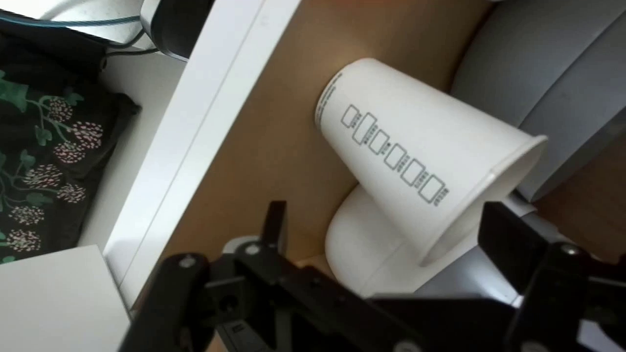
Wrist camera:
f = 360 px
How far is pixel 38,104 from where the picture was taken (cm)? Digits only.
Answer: 85.5
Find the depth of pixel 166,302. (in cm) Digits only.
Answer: 9.1
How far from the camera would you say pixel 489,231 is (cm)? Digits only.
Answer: 15.3
